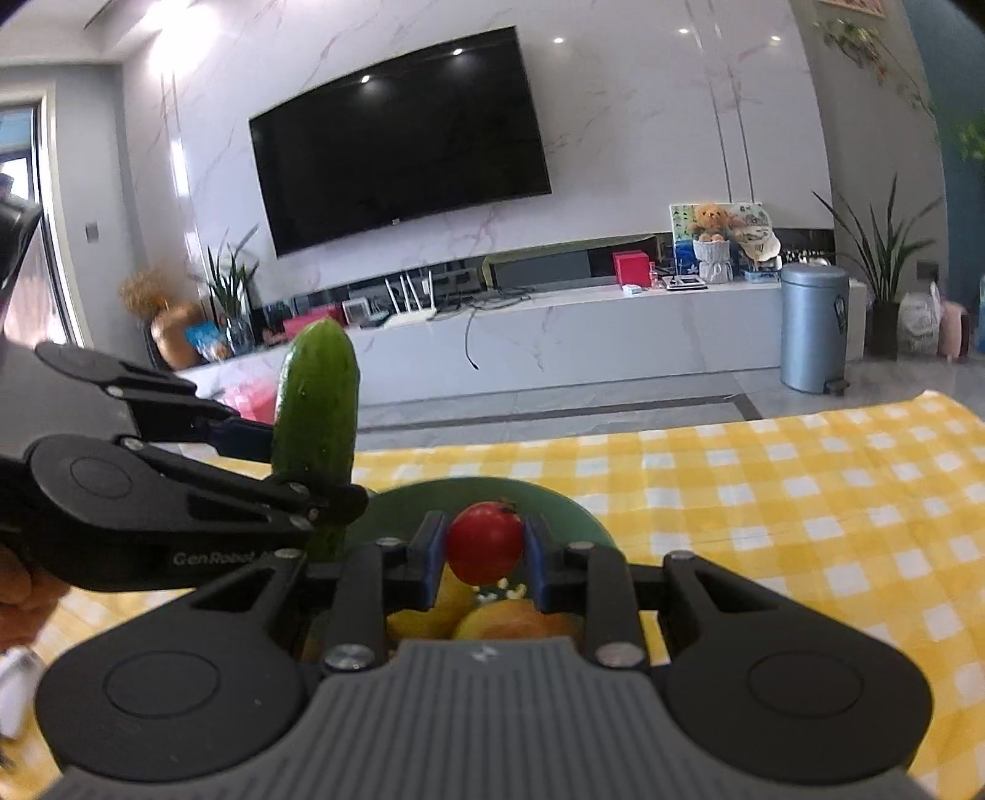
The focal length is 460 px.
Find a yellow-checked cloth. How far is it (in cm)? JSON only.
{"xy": [856, 512], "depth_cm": 27.1}
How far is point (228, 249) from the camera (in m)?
1.977
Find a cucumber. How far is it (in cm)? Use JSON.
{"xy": [302, 454], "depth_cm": 17.1}
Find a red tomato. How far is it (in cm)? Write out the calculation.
Location: (484, 545)
Edges: (484, 502), (484, 584)
Apparent size = 584 - 502 = 82 px
Actual size ≈ 2.5 cm
Depth = focal length · actual size / apparent size = 460 · 2.5 / 82 = 14.0 cm
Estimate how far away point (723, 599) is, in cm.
7.4
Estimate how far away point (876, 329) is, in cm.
132.6
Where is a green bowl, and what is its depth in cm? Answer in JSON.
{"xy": [394, 512], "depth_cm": 29.3}
